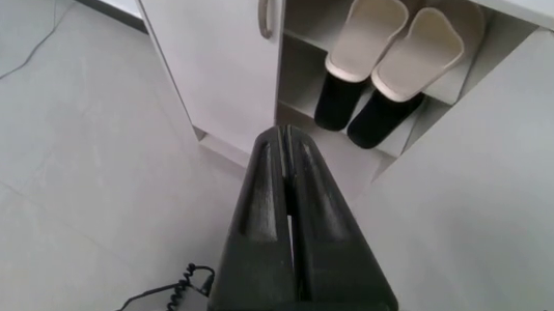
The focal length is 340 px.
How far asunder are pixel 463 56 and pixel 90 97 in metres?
1.164

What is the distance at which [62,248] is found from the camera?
1048 mm

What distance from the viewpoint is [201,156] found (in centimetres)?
110.9

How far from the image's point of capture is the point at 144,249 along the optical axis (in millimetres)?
1039

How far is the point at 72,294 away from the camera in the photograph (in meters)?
1.009

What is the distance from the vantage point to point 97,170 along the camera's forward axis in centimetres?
110.6

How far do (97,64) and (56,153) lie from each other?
1.179 feet

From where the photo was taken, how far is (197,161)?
3.620 feet

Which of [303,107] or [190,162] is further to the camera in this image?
[190,162]

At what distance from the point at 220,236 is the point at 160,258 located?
0.199 metres

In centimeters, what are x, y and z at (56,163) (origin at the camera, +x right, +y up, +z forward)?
(-76.3, -2.7, 112.1)

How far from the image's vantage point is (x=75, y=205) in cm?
108.3

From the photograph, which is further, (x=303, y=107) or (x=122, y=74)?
(x=122, y=74)

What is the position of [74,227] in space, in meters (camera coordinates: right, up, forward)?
(-0.664, -0.235, 1.064)

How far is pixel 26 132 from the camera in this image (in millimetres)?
1155

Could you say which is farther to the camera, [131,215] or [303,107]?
[131,215]

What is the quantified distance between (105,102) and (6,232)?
54.0 cm

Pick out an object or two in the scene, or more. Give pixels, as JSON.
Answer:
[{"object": "open door", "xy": [495, 208]}]
